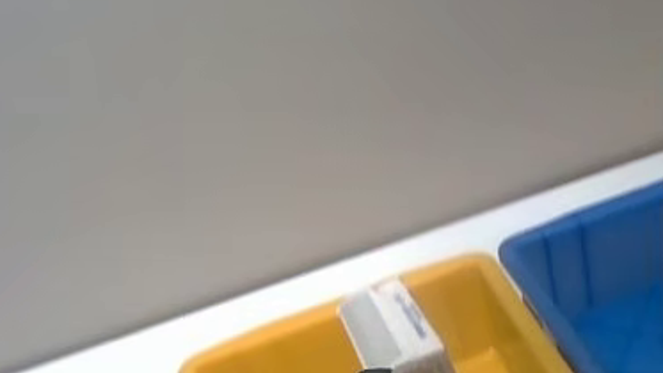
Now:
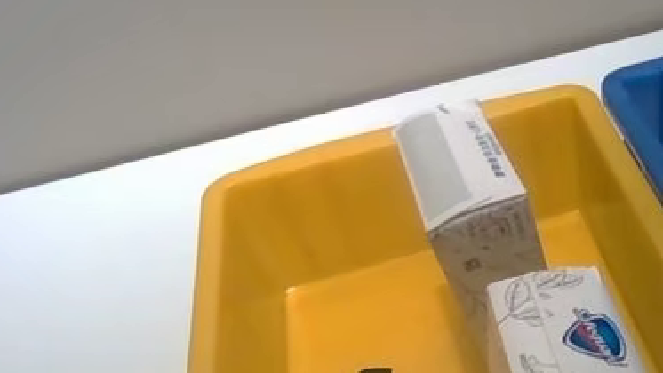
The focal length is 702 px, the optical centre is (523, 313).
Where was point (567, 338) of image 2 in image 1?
out of view
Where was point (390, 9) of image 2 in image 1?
[319, 199]
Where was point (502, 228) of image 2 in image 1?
out of view
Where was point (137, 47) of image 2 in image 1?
[102, 250]
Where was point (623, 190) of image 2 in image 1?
[522, 333]
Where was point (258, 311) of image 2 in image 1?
out of view
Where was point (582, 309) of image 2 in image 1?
out of view
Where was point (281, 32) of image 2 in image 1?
[228, 226]
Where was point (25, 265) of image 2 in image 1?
out of view
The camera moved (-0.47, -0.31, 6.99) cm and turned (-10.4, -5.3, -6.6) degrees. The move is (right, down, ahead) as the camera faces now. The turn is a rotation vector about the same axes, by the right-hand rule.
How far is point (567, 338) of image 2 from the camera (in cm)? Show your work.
Match in image 1: out of view, so can't triangulate
Depth by eye ≈ 17.8 cm
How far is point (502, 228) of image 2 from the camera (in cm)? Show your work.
Match in image 1: out of view, so can't triangulate
Depth by eye ≈ 22.7 cm
